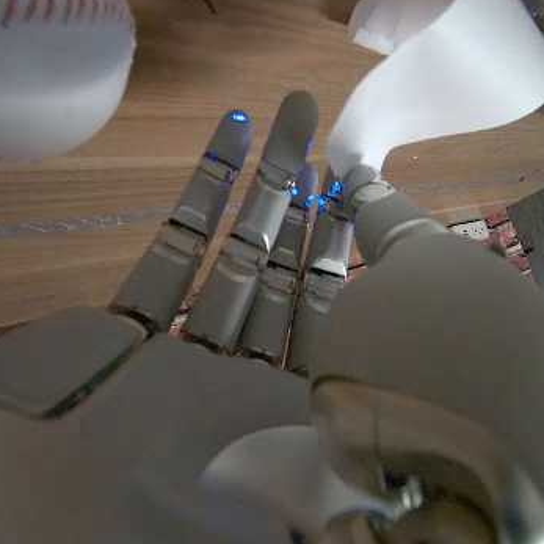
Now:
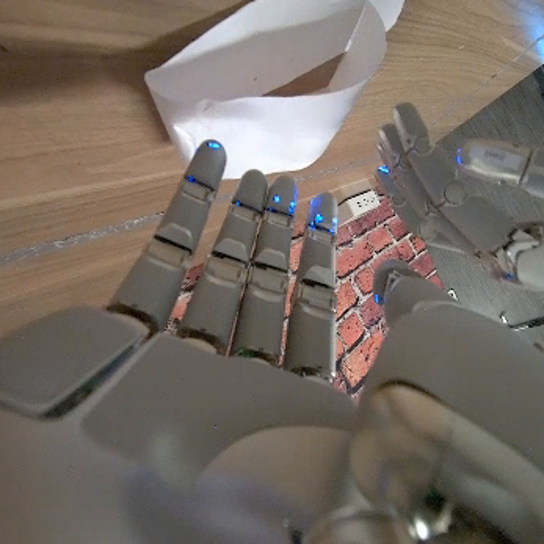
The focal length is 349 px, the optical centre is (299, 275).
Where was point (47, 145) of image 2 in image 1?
[218, 109]
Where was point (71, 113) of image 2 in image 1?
[243, 81]
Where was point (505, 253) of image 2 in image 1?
moved
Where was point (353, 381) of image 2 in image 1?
hidden
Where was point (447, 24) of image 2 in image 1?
out of view
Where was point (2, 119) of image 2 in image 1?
[194, 79]
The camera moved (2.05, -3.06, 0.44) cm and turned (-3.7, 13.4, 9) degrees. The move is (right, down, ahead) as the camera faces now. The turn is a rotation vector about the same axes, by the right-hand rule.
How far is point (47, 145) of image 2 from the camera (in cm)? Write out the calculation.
Match in image 1: (218, 109)
Lens distortion: small, but non-square pixels can throw off triangulation
Depth: about 18.2 cm
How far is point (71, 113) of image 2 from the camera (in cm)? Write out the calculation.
Match in image 1: (243, 81)
Lens distortion: small, but non-square pixels can throw off triangulation
Depth: about 17.3 cm
